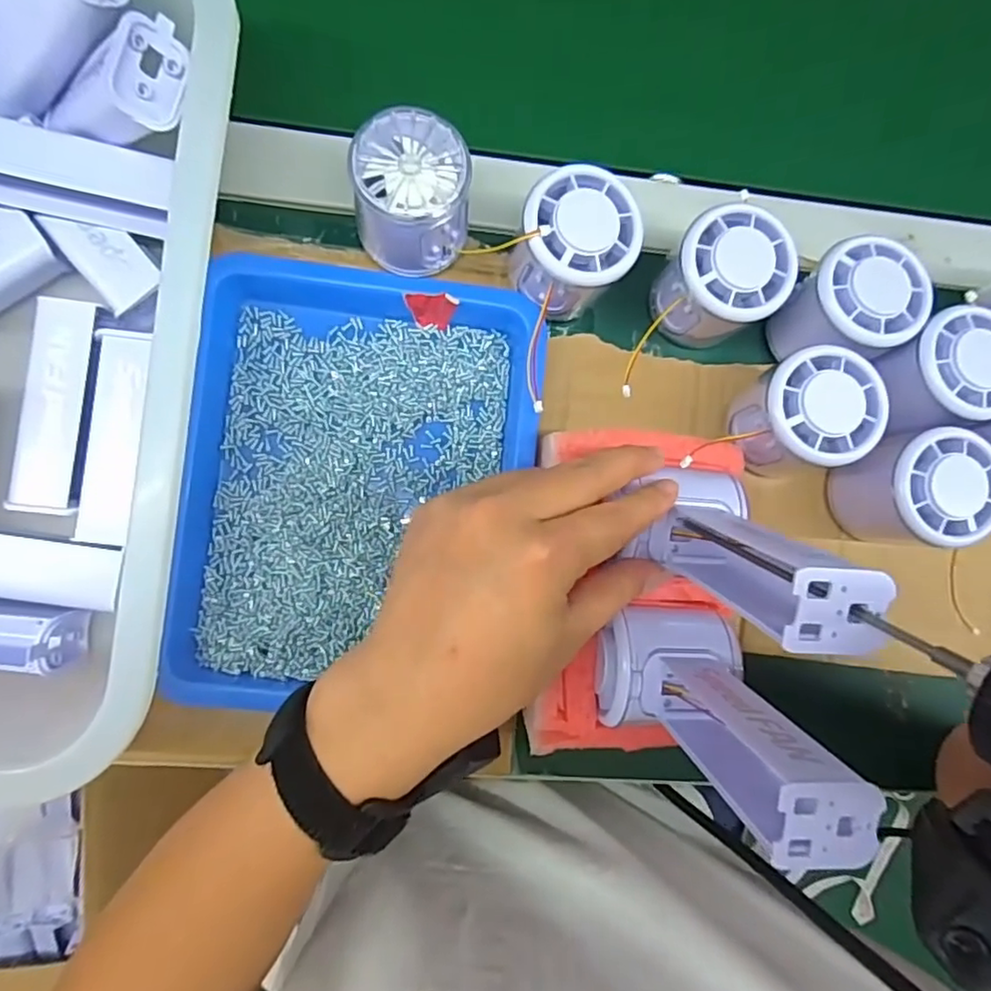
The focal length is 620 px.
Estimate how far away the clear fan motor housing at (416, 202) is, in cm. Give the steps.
Endpoints: (409, 106), (410, 277)
Real span ~ 8.5 cm
Span in the image = sqrt((410 - 409)**2 + (277 - 106)**2) = 171 px
Depth = focal length * real span / span in the image = 620 * 8.5 / 171 = 30.8 cm
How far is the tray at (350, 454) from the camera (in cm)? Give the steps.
Endpoints: (264, 255), (264, 709)
Real span ~ 22.9 cm
Span in the image = 709 - 255 = 454 px
Depth = focal length * real span / span in the image = 620 * 22.9 / 454 = 31.3 cm
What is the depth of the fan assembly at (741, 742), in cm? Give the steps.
Endpoints: (606, 627), (876, 855)
Real span ~ 13.5 cm
Span in the image = sqrt((876 - 606)**2 + (855 - 627)**2) = 353 px
Depth = focal length * real span / span in the image = 620 * 13.5 / 353 = 23.7 cm
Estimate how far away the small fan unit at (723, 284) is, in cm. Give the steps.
Endpoints: (768, 212), (685, 347)
Real span ~ 8.3 cm
Span in the image = sqrt((768 - 685)**2 + (347 - 212)**2) = 158 px
Depth = focal length * real span / span in the image = 620 * 8.3 / 158 = 32.6 cm
